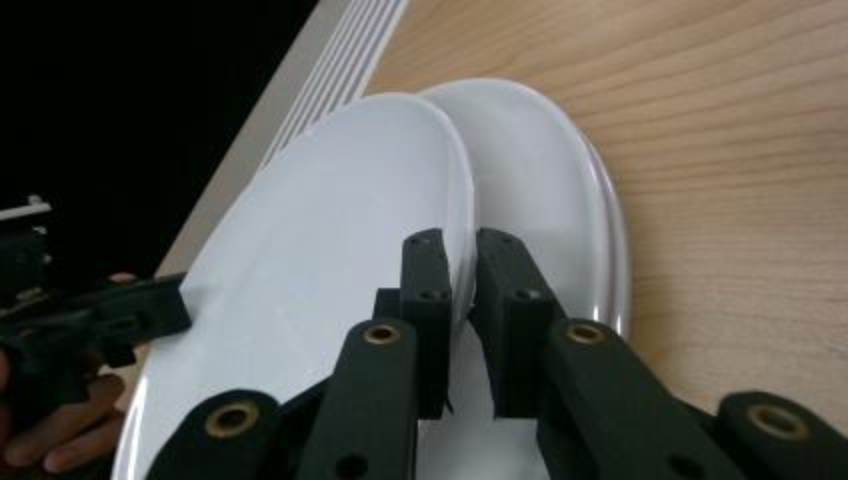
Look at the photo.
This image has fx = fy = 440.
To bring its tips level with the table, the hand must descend 31 mm.
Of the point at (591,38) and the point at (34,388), the point at (591,38) is lower.
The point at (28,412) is 67 mm above the table.
